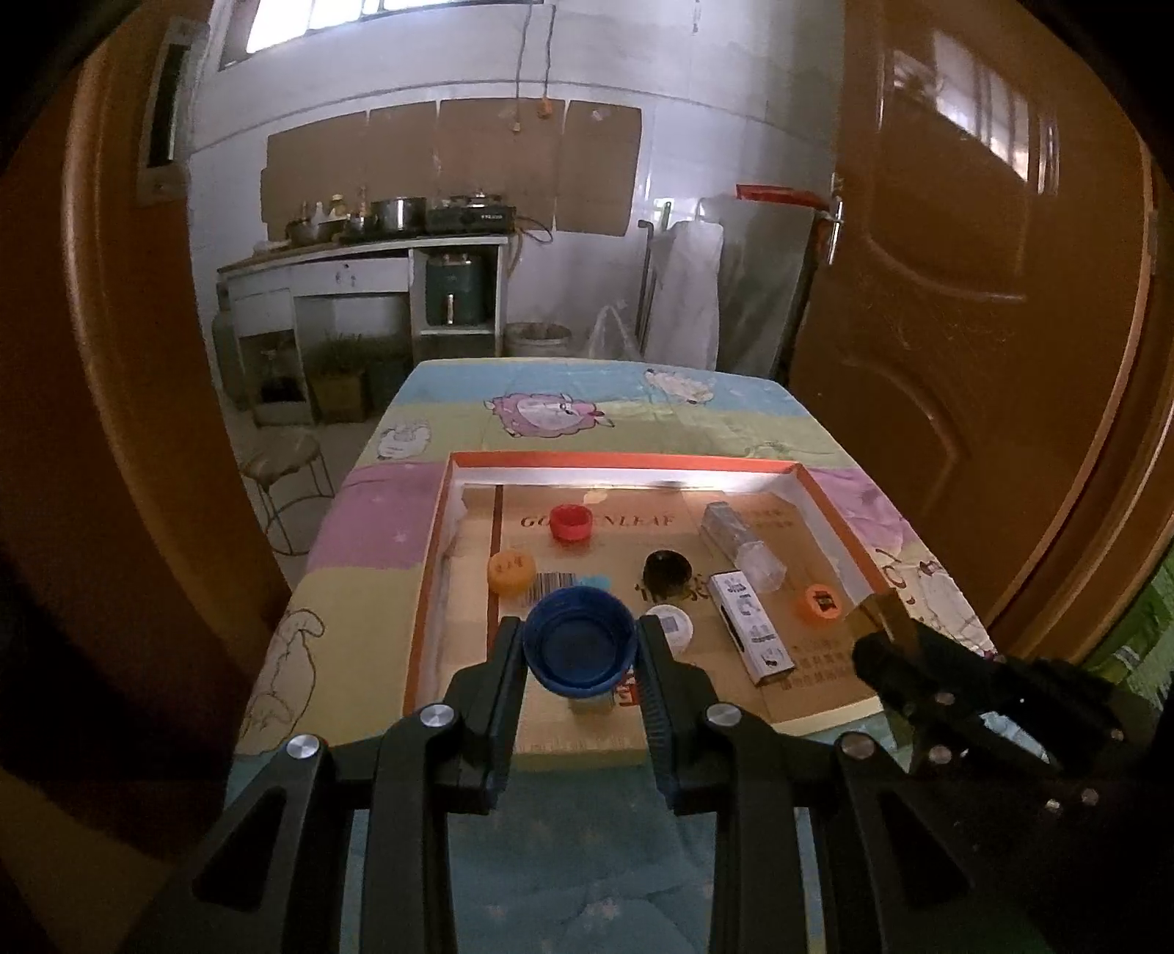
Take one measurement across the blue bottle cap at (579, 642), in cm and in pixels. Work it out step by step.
Physical size ~ 3.1 cm
Endpoints: (576, 585), (583, 700)
Apparent size = sqrt((583 - 576)**2 + (700 - 585)**2) = 115 px
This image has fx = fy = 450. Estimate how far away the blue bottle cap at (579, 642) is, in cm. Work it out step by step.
Depth = focal length * physical size / apparent size = 450 * 3.1 / 115 = 12.1 cm
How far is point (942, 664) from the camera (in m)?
0.115
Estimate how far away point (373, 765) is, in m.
0.064
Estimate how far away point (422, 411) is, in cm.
45.3
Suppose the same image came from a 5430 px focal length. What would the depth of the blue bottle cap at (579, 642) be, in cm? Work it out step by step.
Depth = focal length * physical size / apparent size = 5430 * 3.1 / 115 = 146.4 cm
